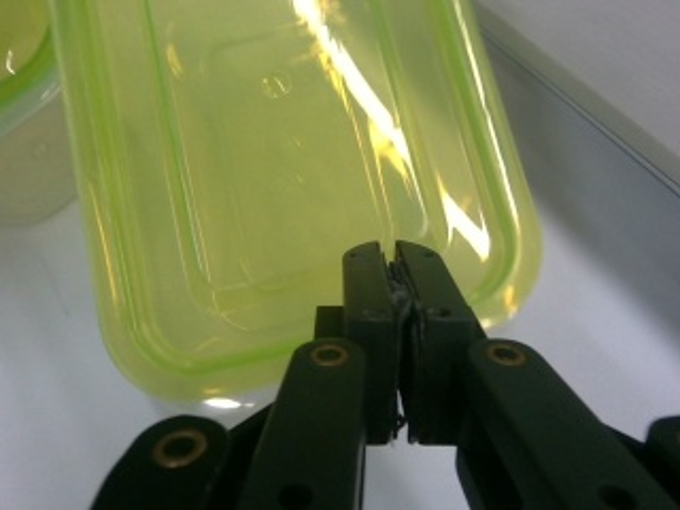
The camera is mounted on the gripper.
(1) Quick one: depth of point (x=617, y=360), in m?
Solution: 0.146 m
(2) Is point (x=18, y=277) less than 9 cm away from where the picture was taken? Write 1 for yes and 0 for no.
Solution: 0
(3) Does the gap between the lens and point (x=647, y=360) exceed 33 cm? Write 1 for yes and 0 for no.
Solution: 0
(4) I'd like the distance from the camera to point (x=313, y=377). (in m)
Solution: 0.065 m
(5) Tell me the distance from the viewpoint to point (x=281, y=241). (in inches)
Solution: 6.8 in
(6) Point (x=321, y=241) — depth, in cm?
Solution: 17.1 cm
